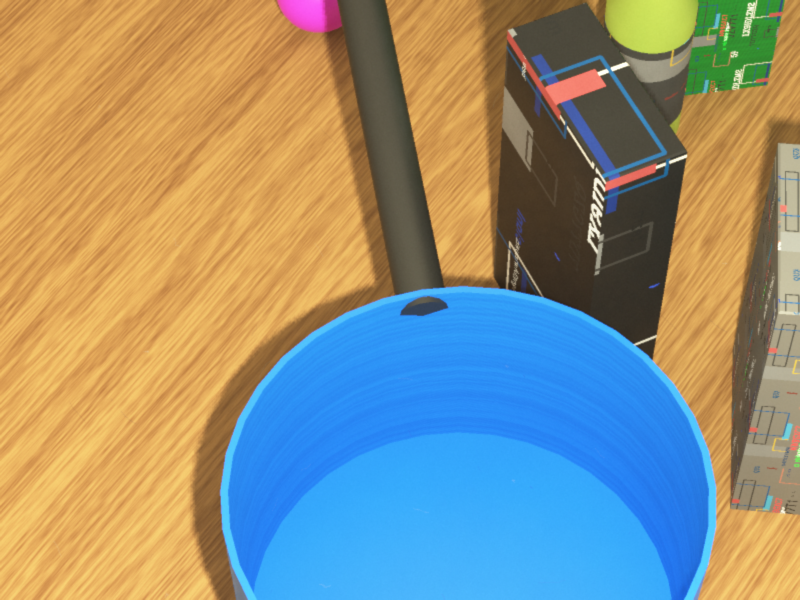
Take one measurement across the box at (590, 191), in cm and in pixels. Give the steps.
Actual size ≈ 12.8 cm
Edges: (584, 312), (600, 25)
Size in pixels = √((600 − 584)² + (312 − 25)²) = 287 px
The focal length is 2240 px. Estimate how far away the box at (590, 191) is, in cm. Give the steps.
Depth = focal length × actual size / size in pixels = 2240 × 12.8 / 287 = 99.9 cm
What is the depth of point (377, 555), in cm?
101.3
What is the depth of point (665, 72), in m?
1.100
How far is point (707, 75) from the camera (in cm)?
115.8
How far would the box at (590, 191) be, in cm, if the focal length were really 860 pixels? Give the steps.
Depth = focal length × actual size / size in pixels = 860 × 12.8 / 287 = 38.4 cm
